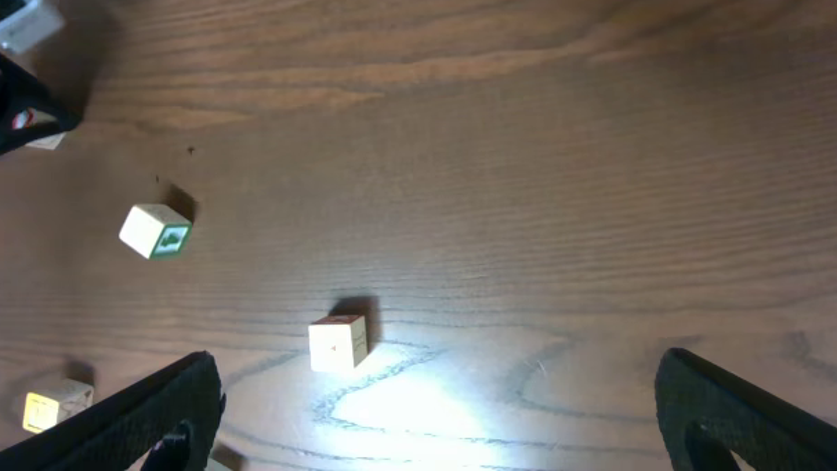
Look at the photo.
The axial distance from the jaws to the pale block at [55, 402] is 18 centimeters.
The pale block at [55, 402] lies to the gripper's left.
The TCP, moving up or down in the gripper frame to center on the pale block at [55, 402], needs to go 20 centimeters down.
